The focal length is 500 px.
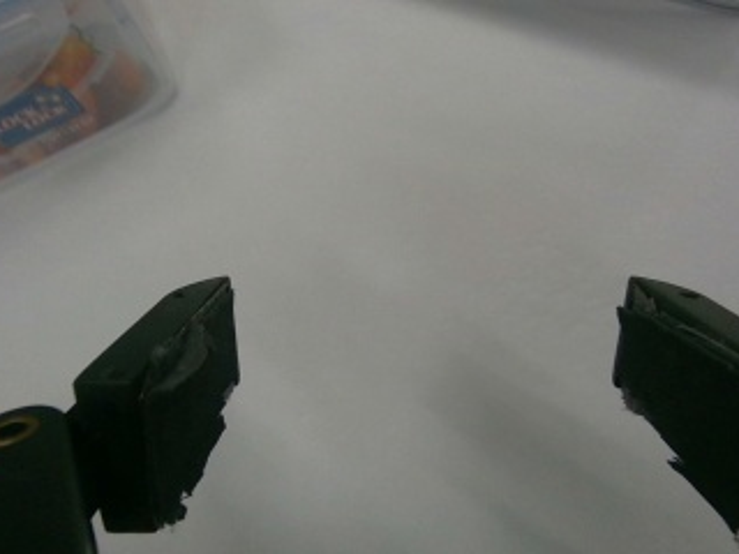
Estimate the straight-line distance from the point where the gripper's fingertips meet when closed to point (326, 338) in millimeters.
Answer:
59

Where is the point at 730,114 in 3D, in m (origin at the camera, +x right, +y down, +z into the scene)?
(0.127, -0.057, 0.172)

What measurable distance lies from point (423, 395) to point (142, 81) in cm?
18.2

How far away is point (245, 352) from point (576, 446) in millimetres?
105

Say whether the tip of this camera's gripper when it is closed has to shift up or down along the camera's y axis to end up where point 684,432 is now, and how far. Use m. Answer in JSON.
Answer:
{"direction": "down", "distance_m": 0.018}

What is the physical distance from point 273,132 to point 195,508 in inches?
5.57

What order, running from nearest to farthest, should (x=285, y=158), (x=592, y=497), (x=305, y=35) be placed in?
(x=592, y=497) < (x=285, y=158) < (x=305, y=35)

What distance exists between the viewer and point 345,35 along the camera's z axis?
0.23 m

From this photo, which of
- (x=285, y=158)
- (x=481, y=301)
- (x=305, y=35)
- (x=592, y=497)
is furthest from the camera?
(x=305, y=35)

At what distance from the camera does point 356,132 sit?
0.20 meters

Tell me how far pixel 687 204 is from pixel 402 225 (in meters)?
0.09

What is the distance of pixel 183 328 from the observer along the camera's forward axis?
78 mm

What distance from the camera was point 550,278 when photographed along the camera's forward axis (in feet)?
0.52

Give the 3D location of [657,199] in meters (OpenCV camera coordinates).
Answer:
(0.096, -0.026, 0.163)

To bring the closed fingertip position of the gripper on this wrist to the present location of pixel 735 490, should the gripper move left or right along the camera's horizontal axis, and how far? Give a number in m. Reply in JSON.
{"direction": "right", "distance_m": 0.039}

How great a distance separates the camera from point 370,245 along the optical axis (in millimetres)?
176

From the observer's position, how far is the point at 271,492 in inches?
5.73

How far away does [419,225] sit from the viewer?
17.6 cm

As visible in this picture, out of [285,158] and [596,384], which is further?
[285,158]

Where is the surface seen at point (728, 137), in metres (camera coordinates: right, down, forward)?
(0.124, -0.048, 0.168)

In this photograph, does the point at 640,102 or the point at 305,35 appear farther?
the point at 305,35

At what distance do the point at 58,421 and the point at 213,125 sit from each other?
6.86 inches

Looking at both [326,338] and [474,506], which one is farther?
[326,338]

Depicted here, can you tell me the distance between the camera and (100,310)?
0.18 metres

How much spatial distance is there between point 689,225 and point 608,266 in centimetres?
3.0

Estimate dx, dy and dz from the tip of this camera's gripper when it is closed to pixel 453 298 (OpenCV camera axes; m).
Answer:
(0.016, 0.001, 0.050)

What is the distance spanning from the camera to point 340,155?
0.20m
